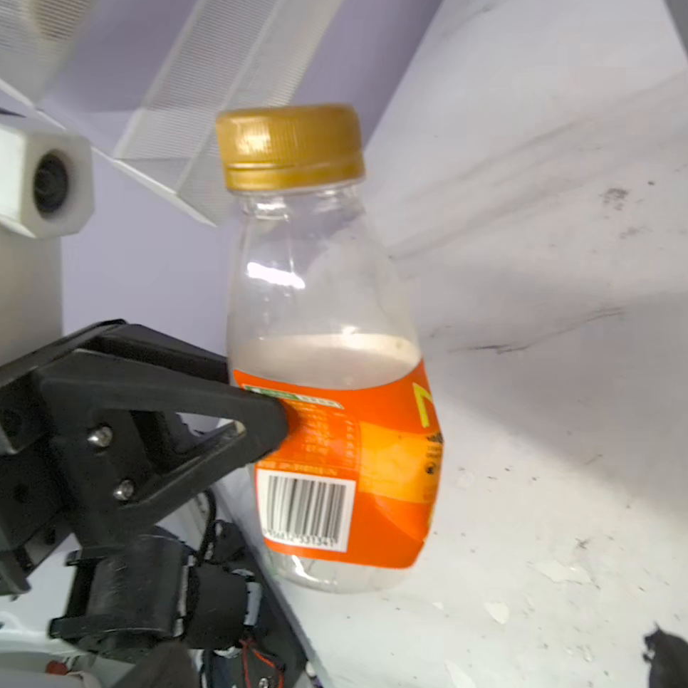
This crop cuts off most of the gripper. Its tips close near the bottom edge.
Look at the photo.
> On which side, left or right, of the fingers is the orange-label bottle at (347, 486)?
left
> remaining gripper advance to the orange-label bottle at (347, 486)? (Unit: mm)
roughly 77 mm
